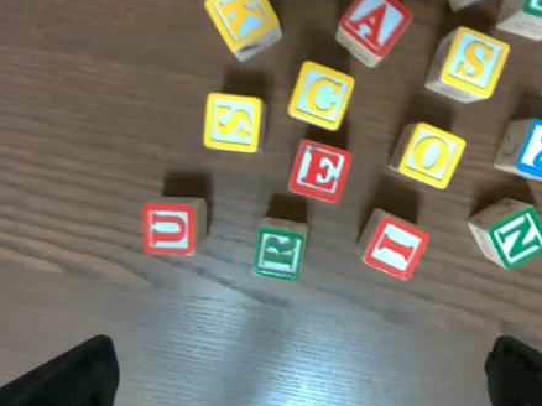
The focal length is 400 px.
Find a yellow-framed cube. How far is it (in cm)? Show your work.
Pixel: (324, 86)
Opposite edges: (312, 123), (330, 69)
Size in pixels = √((330 − 312)² + (123 − 69)²) = 57 px
True size ≈ 3.0 cm
Distance from the camera = focal length × true size / size in pixels = 400 × 3.0 / 57 = 21.1 cm
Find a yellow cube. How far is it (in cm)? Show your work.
Pixel: (234, 112)
Opposite edges: (206, 119), (263, 126)
Size in pixels = √((263 − 206)² + (126 − 119)²) = 57 px
True size ≈ 3.2 cm
Distance from the camera = focal length × true size / size in pixels = 400 × 3.2 / 57 = 22.5 cm
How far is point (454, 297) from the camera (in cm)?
27.1
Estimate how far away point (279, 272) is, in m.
0.237
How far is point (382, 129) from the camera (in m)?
0.251
